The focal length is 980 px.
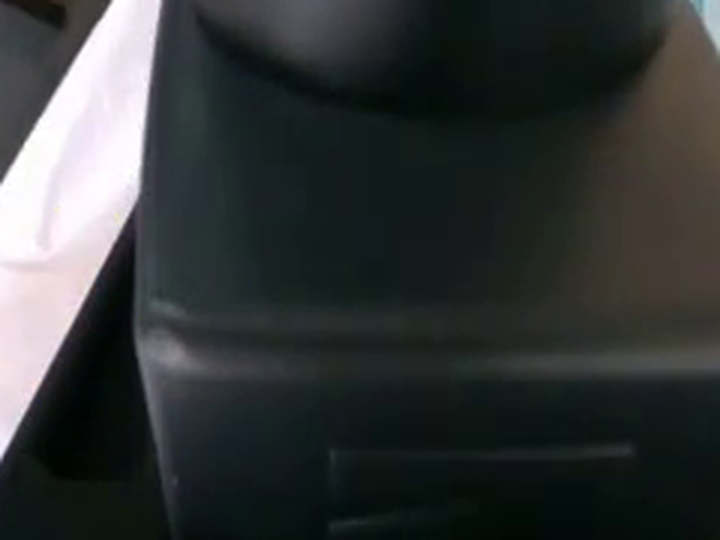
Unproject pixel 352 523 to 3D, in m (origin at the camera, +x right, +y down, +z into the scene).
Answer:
(-0.001, 0.016, 0.063)

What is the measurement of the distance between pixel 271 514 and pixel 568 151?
0.029 m

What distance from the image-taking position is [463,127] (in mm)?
62

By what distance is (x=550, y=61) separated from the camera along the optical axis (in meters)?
0.060

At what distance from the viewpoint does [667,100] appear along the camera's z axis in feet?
0.212

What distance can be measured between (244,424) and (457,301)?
0.014 m

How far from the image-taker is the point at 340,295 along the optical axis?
0.176 feet

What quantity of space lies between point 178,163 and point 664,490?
0.036 metres

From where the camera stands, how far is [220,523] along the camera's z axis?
6.3 cm

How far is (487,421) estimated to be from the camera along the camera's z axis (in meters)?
0.056

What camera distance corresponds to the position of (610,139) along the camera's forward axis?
0.062m

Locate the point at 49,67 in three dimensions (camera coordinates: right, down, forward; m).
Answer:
(-0.182, -0.118, 0.557)

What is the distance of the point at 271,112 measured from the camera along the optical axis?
6.2 centimetres

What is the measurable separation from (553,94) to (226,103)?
2.1cm

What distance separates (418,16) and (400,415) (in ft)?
0.076

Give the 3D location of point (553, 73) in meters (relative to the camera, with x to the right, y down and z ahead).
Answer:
(0.012, -0.012, 0.061)

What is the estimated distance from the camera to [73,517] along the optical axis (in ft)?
0.243
